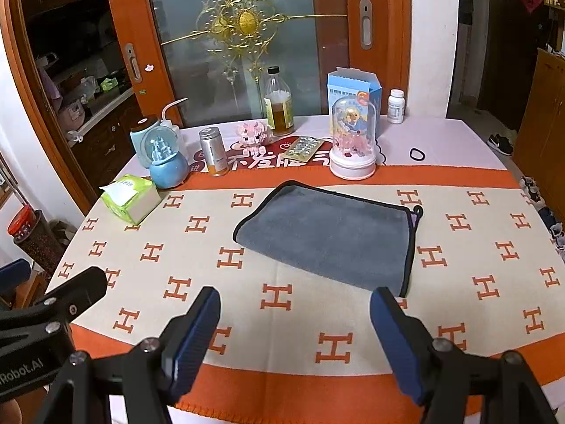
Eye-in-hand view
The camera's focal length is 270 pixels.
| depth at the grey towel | 0.450 m |
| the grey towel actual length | 0.306 m |
